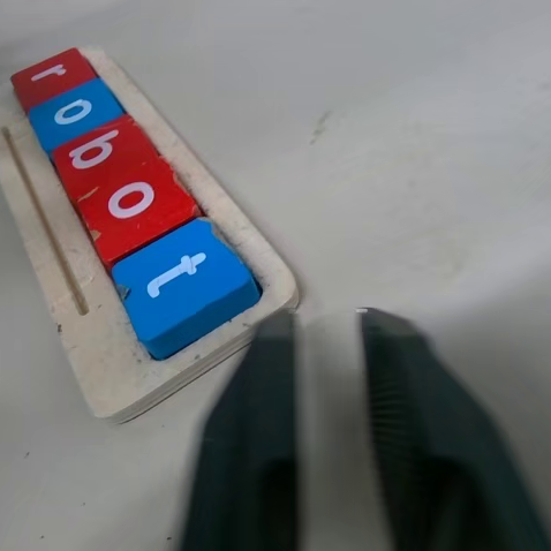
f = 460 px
Operator: Can the hand, opened 5 centimetres, get around the blue block at [185, 285]? Format: JSON
Robot: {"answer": true}
